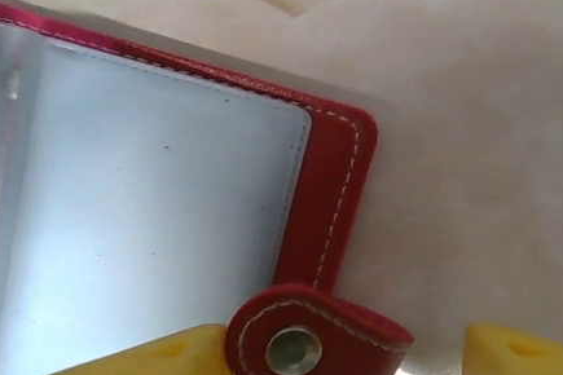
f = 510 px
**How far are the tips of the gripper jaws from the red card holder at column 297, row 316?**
0.6 inches

